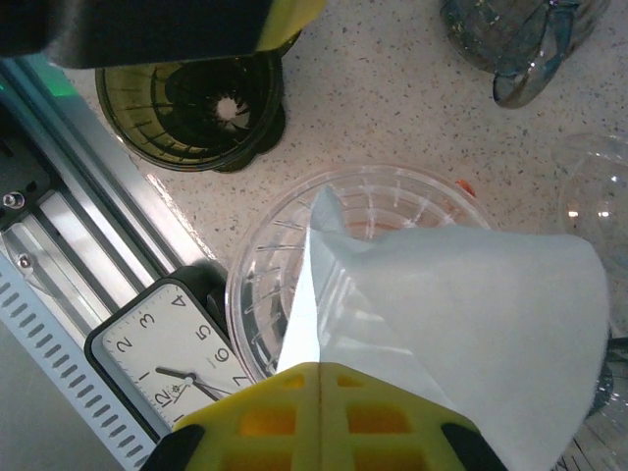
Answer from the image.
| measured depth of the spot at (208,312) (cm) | 27.6 |
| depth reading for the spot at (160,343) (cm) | 28.5 |
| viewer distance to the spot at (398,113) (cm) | 29.0 |
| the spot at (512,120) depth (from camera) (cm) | 28.7 |
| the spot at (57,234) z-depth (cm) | 31.1 |
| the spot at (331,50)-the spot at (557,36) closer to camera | spot at (557,36) |
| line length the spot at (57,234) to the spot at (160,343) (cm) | 12.9 |
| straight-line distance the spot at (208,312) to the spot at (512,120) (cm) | 26.7 |
